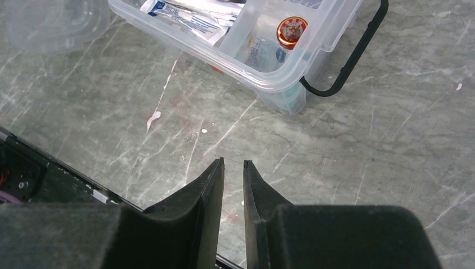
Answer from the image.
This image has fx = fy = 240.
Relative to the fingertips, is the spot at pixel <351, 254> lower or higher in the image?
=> lower
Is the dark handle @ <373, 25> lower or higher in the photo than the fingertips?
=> higher
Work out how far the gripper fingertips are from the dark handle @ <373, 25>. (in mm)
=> 180
